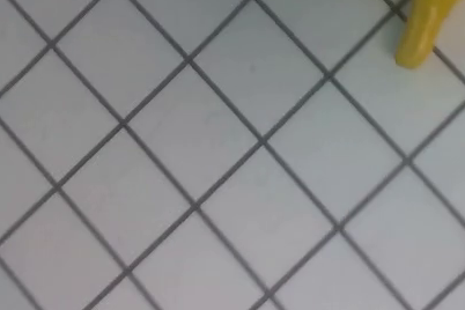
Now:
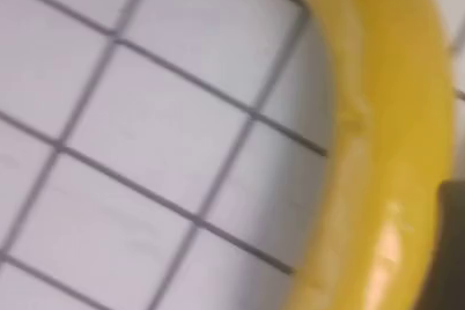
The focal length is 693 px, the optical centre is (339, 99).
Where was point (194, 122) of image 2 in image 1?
out of view
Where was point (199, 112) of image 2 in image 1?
out of view
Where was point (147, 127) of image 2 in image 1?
out of view
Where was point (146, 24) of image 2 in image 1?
out of view
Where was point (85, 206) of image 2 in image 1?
out of view
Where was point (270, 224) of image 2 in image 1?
out of view
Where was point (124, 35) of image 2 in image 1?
out of view
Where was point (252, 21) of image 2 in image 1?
out of view
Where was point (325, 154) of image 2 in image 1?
out of view
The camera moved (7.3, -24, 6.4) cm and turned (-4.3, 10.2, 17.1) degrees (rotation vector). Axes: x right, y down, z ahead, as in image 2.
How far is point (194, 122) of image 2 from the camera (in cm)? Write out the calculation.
Same point in image 1: out of view, so can't triangulate
Depth by eye ≈ 21.4 cm
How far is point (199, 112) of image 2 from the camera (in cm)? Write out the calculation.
Same point in image 1: out of view, so can't triangulate
Depth by eye ≈ 21.4 cm
